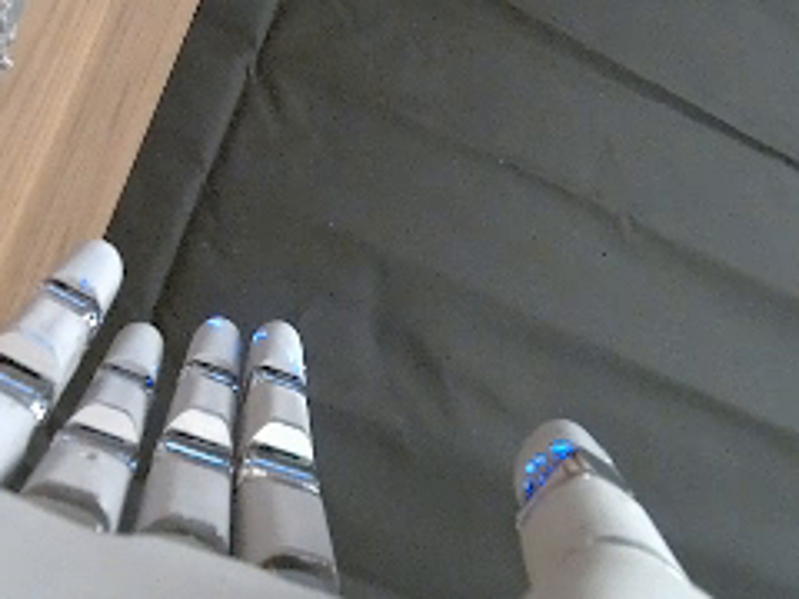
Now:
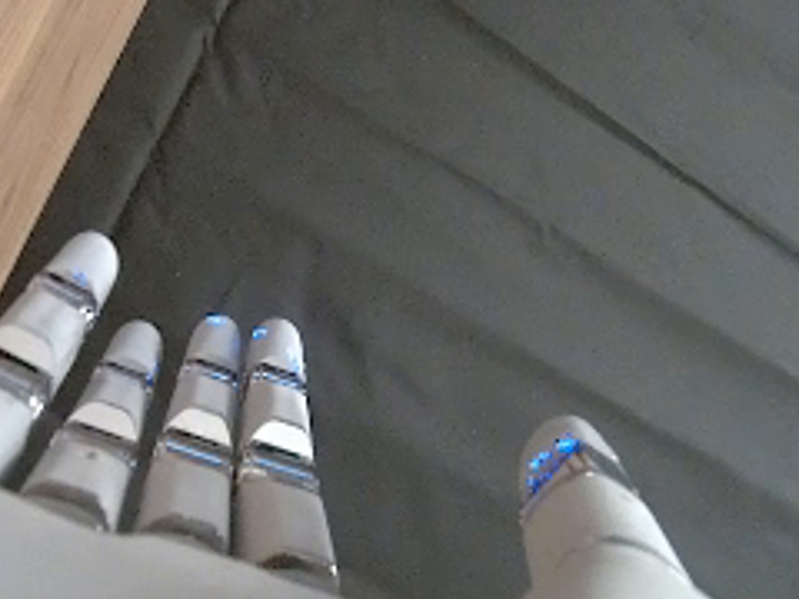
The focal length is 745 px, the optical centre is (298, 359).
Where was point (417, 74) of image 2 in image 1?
[471, 76]
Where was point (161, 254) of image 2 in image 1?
[220, 289]
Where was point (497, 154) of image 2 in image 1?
[563, 149]
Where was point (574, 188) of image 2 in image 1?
[649, 175]
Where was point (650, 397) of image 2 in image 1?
[759, 390]
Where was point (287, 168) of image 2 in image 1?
[344, 187]
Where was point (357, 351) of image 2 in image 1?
[434, 371]
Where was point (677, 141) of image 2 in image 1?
[755, 113]
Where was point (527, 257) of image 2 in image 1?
[607, 254]
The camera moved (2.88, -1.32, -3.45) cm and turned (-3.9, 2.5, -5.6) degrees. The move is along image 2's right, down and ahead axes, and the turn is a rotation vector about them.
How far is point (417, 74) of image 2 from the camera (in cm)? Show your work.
In image 1: (471, 76)
Lens distortion: small, but non-square pixels can throw off triangulation
Depth by eye: about 54.3 cm
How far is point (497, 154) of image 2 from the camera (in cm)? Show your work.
In image 1: (563, 149)
Lens distortion: small, but non-square pixels can throw off triangulation
Depth by eye: about 55.5 cm
